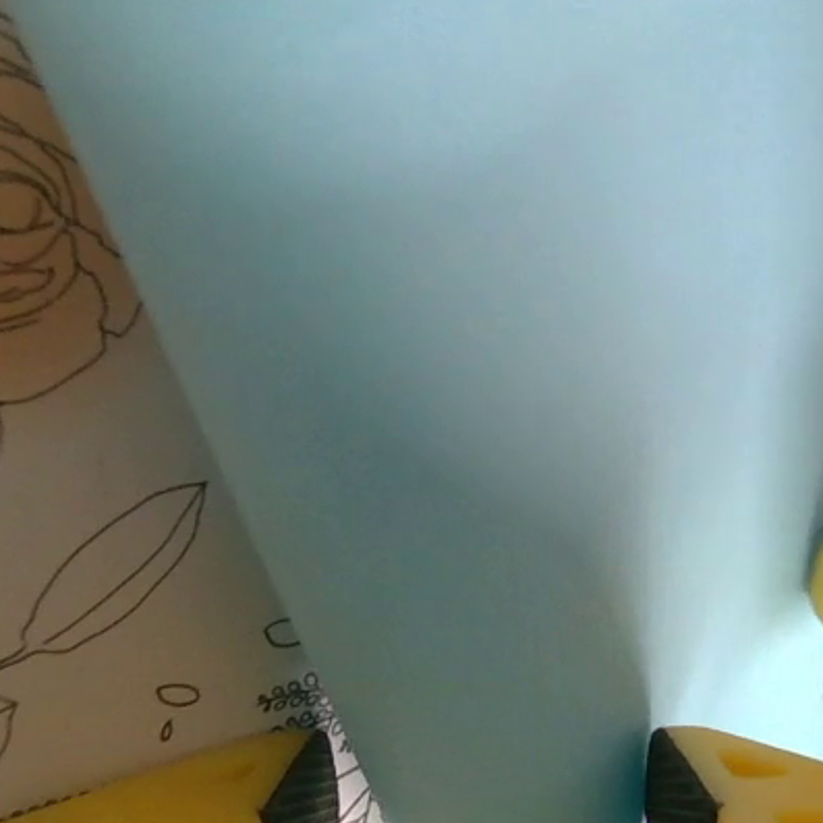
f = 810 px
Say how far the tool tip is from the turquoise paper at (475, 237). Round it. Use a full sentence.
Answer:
Distance from the claw tips to the turquoise paper is estimated at 2 in.
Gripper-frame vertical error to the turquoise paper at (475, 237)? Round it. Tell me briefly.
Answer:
The gripper should go 2 in up.
